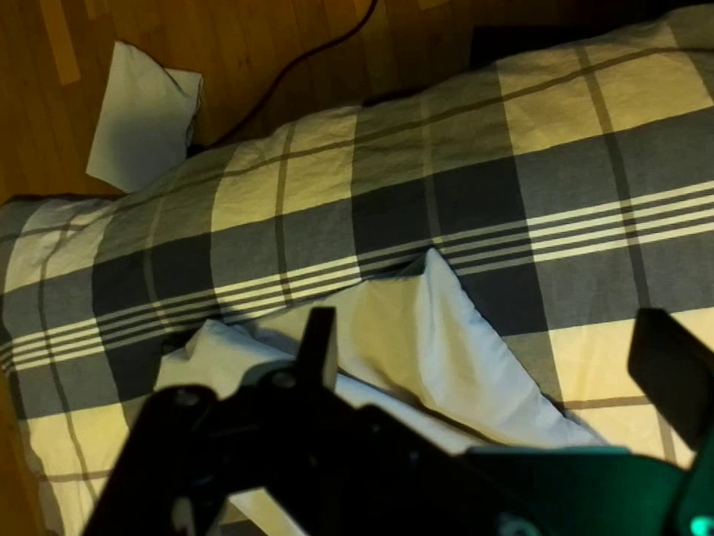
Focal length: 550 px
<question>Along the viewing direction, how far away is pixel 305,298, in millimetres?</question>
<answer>530 mm</answer>
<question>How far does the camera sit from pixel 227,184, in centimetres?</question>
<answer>60.0 cm</answer>
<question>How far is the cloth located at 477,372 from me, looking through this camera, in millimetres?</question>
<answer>464 mm</answer>
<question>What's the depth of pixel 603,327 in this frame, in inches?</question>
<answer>17.8 in</answer>
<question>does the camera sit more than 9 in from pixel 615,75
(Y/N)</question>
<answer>Y</answer>
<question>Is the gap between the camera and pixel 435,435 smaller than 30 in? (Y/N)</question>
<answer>Y</answer>
